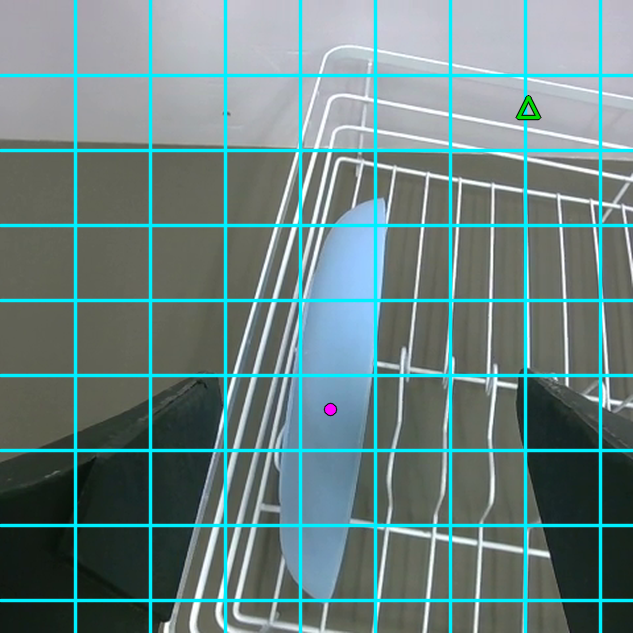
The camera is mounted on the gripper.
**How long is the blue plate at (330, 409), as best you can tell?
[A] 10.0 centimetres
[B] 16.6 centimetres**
[B]

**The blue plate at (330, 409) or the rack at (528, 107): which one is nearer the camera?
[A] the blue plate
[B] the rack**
[A]

